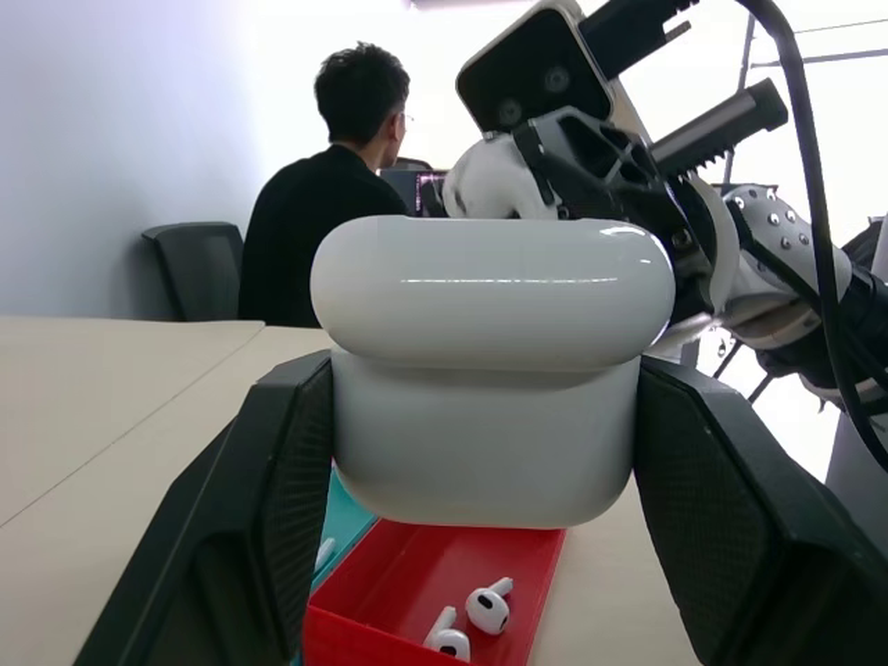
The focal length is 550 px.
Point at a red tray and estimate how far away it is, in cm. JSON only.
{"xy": [343, 627], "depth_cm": 22.5}
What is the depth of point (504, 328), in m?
0.079
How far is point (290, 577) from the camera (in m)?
0.070
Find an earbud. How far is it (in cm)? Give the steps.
Position in the image: (486, 604)
Edges: (484, 632), (490, 585)
Size in pixels = √((490 - 484)² + (632 - 585)²) = 47 px
Physical size ≈ 2.3 cm
Depth = focal length · physical size / size in pixels = 550 · 2.3 / 47 = 26.9 cm
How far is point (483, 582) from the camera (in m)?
0.302
